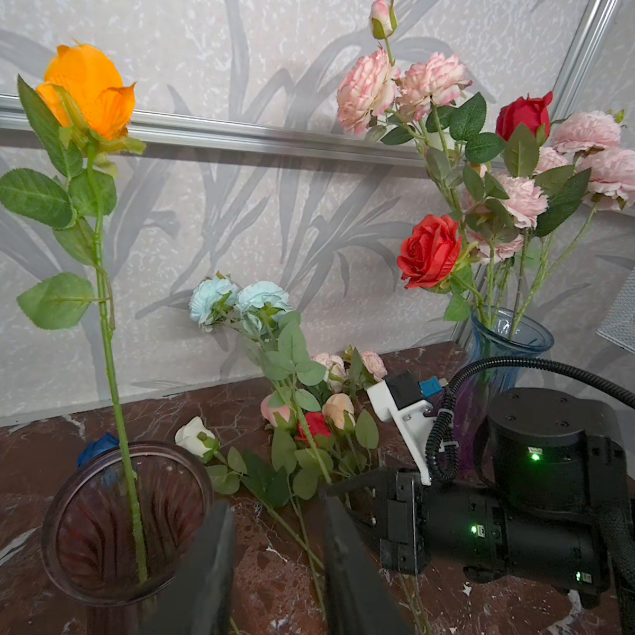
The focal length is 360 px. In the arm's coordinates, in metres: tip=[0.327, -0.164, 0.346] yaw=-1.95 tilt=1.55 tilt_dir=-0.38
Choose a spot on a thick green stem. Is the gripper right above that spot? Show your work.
Thick green stem: at (139, 534)
Going straight down, the gripper lands: below the image
Gap right in the image ≈ -0.072 m
Gap up in the image ≈ 0.095 m
Image right, in the arm's axes = (cos(yaw), sin(yaw)) = (cos(-1.95), sin(-1.95)) = (-0.370, -0.929)
Image up, in the arm's axes = (-sin(yaw), cos(yaw)) = (0.929, -0.370)
Move = gap right × image right + gap up × image up = -0.072 × (-0.370, -0.929) + 0.095 × (0.929, -0.370) = (0.115, 0.032) m
New position = tip + move = (0.327, -0.164) + (0.115, 0.032) = (0.442, -0.132) m
Distance to move = √(0.115² + 0.032²) = 0.119 m
Lined up (within 0.02 m)? 0.119 ≥ 0.02, so no
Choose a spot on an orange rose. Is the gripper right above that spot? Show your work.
Orange rose: at (80, 69)
Going straight down, the gripper lands: below the image
Gap right in the image ≈ -0.147 m
Gap up in the image ≈ 0.230 m
Image right, in the arm's axes = (cos(yaw), sin(yaw)) = (cos(-1.95), sin(-1.95)) = (-0.370, -0.929)
Image up, in the arm's axes = (-sin(yaw), cos(yaw)) = (0.929, -0.370)
Move = gap right × image right + gap up × image up = -0.147 × (-0.370, -0.929) + 0.230 × (0.929, -0.370) = (0.268, 0.051) m
New position = tip + move = (0.327, -0.164) + (0.268, 0.051) = (0.595, -0.113) m
Distance to move = √(0.268² + 0.051²) = 0.273 m
Lined up (within 0.02 m)? 0.273 ≥ 0.02, so no
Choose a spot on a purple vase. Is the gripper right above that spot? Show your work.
Purple vase: at (90, 567)
Going straight down, the gripper lands: below the image
Gap right in the image ≈ -0.093 m
Gap up in the image ≈ 0.069 m
Image right, in the arm's axes = (cos(yaw), sin(yaw)) = (cos(-1.95), sin(-1.95)) = (-0.370, -0.929)
Image up, in the arm's axes = (-sin(yaw), cos(yaw)) = (0.929, -0.370)
Move = gap right × image right + gap up × image up = -0.093 × (-0.370, -0.929) + 0.069 × (0.929, -0.370) = (0.099, 0.061) m
New position = tip + move = (0.327, -0.164) + (0.099, 0.061) = (0.426, -0.103) m
Distance to move = √(0.099² + 0.061²) = 0.116 m
Lined up (within 0.02 m)? 0.116 ≥ 0.02, so no
